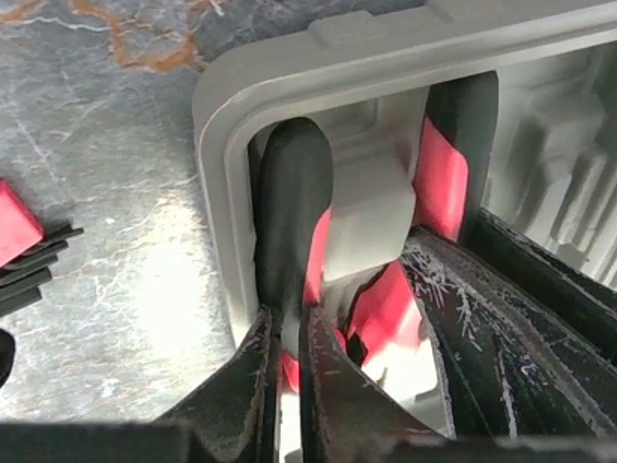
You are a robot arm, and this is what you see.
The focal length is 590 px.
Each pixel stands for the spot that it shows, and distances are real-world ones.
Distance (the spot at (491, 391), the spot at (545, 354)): 2.4cm
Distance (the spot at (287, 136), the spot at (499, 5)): 5.0cm
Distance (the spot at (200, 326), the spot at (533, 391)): 10.1cm
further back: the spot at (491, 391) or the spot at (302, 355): The spot at (491, 391)
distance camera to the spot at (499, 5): 11.9cm
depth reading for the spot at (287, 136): 11.3cm
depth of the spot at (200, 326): 18.5cm
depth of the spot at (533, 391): 12.9cm
